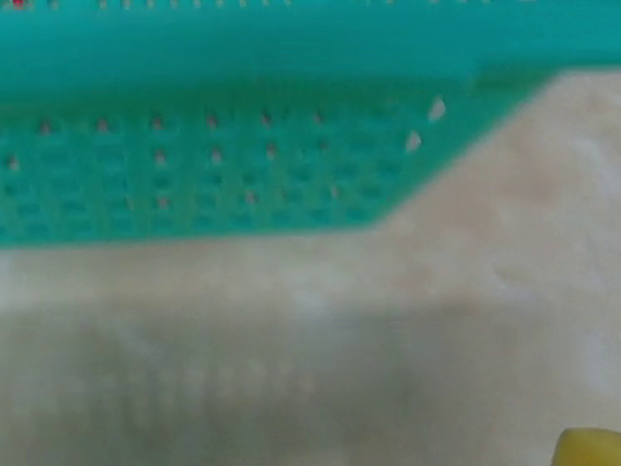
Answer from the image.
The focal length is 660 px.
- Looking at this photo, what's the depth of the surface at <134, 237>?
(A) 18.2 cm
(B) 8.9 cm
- (A) 18.2 cm
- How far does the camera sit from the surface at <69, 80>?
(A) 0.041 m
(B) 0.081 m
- (B) 0.081 m
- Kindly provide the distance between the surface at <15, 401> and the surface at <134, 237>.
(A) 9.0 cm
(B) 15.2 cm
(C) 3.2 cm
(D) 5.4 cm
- (D) 5.4 cm
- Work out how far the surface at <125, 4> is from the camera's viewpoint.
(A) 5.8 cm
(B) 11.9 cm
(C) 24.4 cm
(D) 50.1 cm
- (C) 24.4 cm
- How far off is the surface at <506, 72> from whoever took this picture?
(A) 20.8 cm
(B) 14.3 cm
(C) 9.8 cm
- (C) 9.8 cm
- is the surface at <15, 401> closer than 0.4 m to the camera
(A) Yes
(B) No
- (A) Yes
